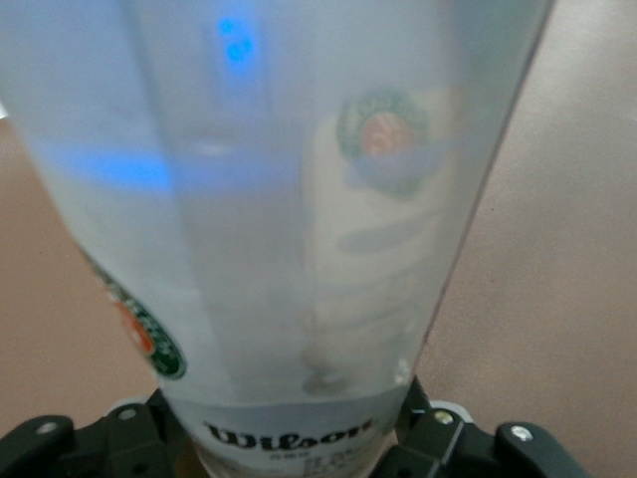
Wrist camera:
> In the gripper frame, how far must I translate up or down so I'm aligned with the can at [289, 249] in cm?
Up by 6.9 centimeters.
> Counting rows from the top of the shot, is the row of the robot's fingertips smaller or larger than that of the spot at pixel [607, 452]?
Smaller.
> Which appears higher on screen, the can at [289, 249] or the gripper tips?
The can at [289, 249].
